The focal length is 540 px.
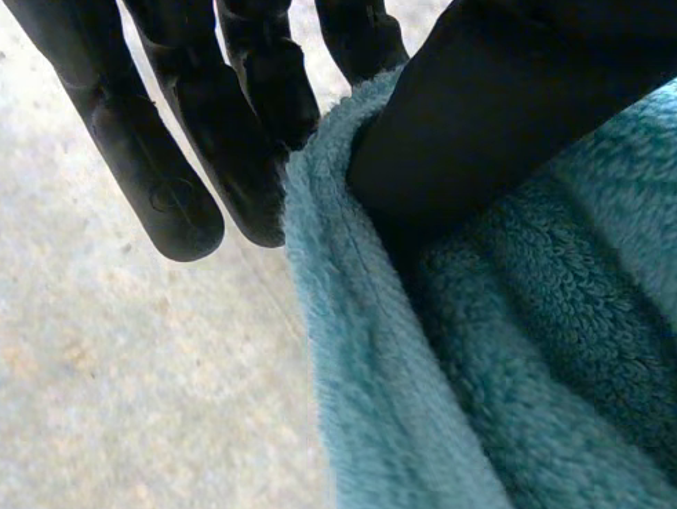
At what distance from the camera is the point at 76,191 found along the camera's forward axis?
0.680m

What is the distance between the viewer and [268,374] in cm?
69.6

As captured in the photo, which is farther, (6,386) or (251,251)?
(251,251)

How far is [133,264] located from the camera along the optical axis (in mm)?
678

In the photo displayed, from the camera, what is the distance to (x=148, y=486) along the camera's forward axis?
0.628m

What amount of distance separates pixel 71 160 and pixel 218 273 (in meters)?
0.238

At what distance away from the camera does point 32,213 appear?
2.163 feet

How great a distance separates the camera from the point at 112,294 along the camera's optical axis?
2.175 feet

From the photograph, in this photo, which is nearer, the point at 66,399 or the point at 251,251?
the point at 66,399

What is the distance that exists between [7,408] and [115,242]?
0.225m

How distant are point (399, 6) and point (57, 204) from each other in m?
0.612

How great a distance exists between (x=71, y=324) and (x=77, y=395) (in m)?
0.083

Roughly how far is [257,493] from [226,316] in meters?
0.220

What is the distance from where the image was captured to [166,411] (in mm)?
651

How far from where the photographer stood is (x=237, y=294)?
2.321 ft

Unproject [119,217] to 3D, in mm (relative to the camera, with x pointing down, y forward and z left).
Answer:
(-48, 687, 281)

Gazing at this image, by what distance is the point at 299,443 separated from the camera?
0.688m

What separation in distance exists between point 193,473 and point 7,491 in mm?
200

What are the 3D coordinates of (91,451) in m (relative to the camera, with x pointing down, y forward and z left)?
(0.228, 0.619, 0.286)

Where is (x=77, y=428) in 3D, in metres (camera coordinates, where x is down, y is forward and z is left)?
(0.202, 0.621, 0.303)
